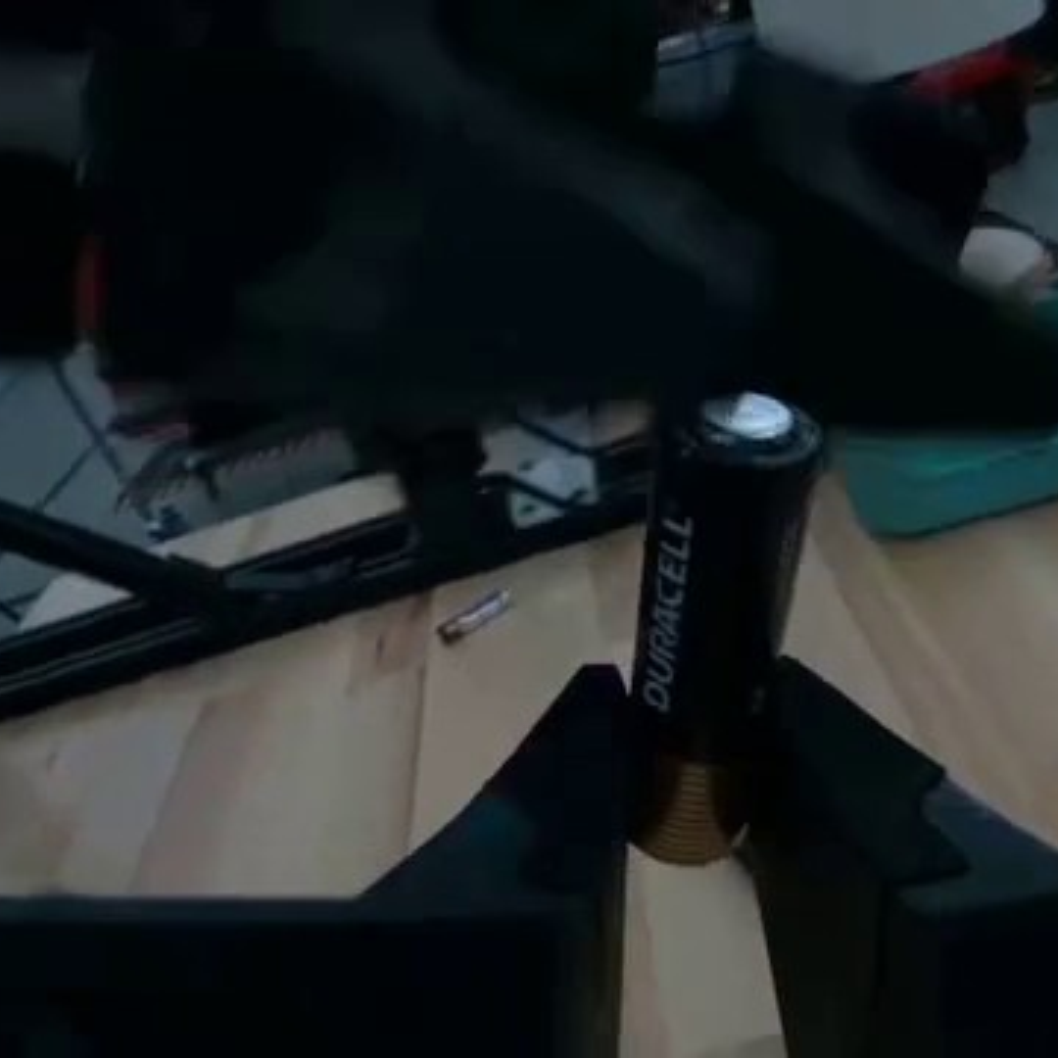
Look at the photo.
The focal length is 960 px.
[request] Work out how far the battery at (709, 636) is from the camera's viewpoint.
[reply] 8cm
